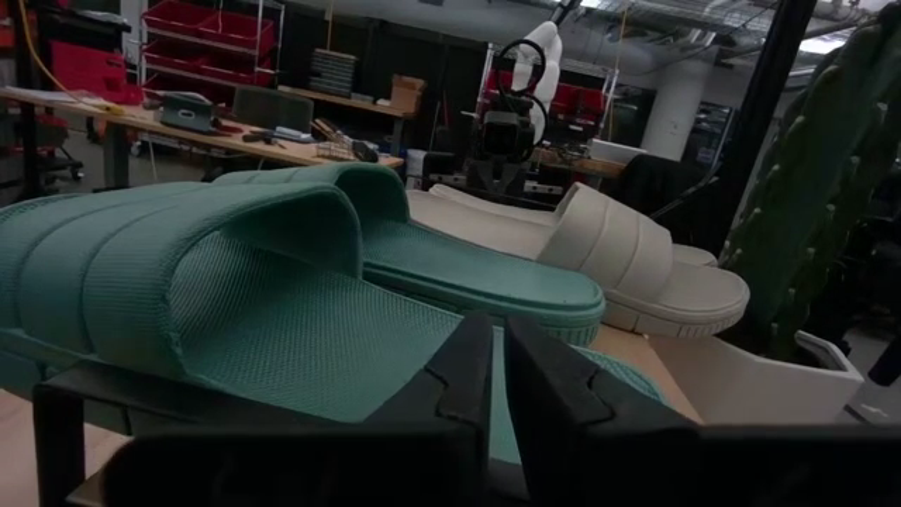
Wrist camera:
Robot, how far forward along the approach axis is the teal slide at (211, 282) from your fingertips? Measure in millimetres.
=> 58 millimetres
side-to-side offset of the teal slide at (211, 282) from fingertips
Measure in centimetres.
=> Left 10.0 centimetres
